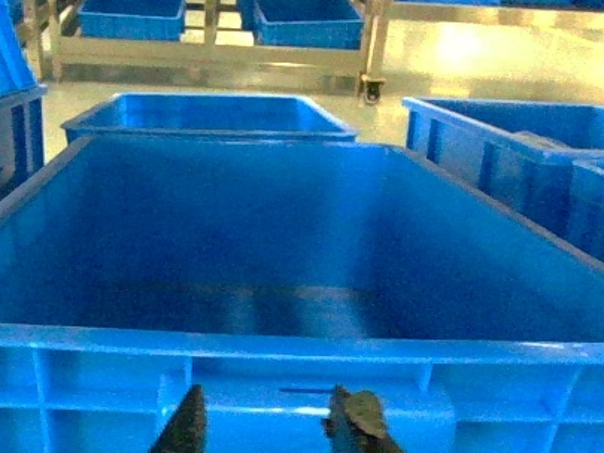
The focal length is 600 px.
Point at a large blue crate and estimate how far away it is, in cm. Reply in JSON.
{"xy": [269, 118], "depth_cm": 101.0}
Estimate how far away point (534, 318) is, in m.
0.333
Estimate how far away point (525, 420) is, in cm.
21.6
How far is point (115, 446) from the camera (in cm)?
22.3
